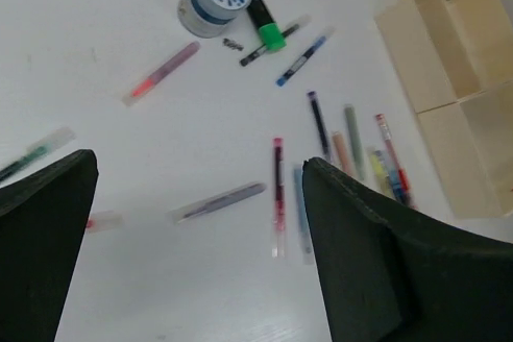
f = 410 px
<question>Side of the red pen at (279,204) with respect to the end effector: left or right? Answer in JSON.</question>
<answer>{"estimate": "right"}</answer>
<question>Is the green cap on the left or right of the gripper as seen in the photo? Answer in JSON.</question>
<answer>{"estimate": "right"}</answer>
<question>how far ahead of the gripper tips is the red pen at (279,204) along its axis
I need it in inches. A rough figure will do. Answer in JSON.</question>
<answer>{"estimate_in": 6}</answer>
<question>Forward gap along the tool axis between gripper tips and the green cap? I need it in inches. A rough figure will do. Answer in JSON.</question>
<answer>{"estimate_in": 13}</answer>
